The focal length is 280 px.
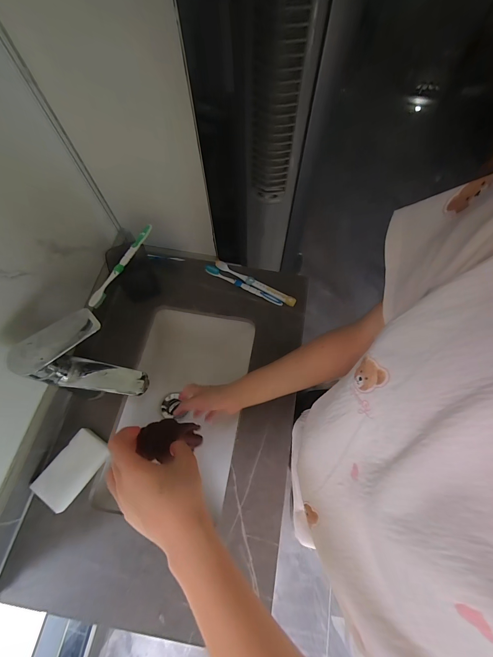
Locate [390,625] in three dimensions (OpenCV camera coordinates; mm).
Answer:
(102, 211, 189)

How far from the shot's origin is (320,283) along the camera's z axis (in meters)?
1.514

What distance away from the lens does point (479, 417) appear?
0.497ft

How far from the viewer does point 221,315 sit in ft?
1.827

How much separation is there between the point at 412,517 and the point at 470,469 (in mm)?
48

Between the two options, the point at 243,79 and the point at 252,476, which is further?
the point at 243,79

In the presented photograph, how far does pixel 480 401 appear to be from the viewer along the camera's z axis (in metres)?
0.153

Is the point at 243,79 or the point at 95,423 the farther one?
the point at 243,79

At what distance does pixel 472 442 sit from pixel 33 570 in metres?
0.566

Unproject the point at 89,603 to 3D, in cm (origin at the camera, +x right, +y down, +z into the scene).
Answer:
(-21.5, 37.8, 38.1)

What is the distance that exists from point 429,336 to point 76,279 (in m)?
0.516

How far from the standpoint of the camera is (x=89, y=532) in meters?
0.415

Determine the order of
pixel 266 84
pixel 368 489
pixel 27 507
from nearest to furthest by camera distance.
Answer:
pixel 368 489 → pixel 27 507 → pixel 266 84

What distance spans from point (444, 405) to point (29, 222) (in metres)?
0.621

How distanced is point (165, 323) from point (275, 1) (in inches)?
25.93

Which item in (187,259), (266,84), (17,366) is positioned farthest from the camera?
(266,84)

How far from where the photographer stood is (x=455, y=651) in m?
0.147

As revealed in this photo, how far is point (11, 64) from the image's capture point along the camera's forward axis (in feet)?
1.049

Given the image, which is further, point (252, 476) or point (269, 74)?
point (269, 74)

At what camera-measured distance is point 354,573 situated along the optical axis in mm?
232

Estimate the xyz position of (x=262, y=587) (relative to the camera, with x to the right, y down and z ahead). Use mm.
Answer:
(22, 365, 382)

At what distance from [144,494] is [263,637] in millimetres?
141

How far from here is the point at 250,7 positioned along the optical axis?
0.532 m
